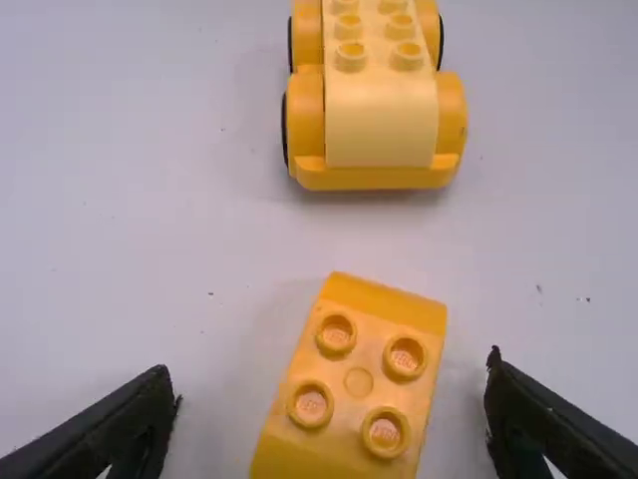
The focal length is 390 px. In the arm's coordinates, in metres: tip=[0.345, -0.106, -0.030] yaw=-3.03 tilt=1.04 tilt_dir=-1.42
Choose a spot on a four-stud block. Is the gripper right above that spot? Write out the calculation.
Four-stud block: pixel (371, 371)
Spot straight below the gripper: (329, 384)
Gap right in the picture ≈ 0.010 m
Gap up in the picture ≈ -0.001 m
Picture right, in the arm's axes = (cos(yaw), sin(yaw)) = (cos(-3.03), sin(-3.03)) = (-0.994, -0.111)
Picture up, in the arm's axes = (-sin(yaw), cos(yaw)) = (0.111, -0.994)
Move = gap right × picture right + gap up × picture up = 0.010 × (-0.994, -0.111) + (-0.001) × (0.111, -0.994) = (-0.010, 0.000) m
Target = tip + move = (0.345, -0.106) + (-0.010, 0.000) = (0.335, -0.106) m
Distance to move = √((-0.010)² + 0.000²) = 0.010 m
Lined up (within 0.02 m)? 0.010 < 0.02, so yes
